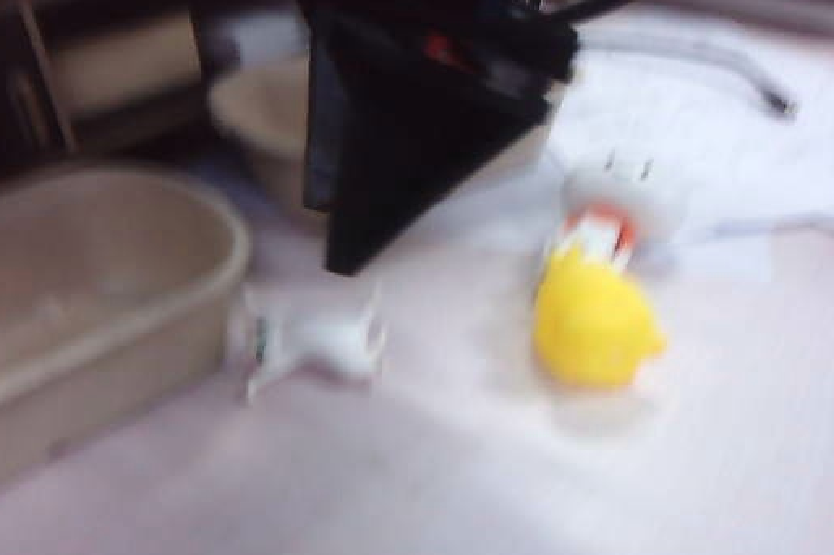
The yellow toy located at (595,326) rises three centimetres from the tabletop.
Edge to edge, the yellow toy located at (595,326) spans five centimetres.
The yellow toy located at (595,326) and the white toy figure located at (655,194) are ten centimetres apart.
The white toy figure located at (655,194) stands three centimetres high.
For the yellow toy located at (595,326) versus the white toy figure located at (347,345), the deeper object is the white toy figure.
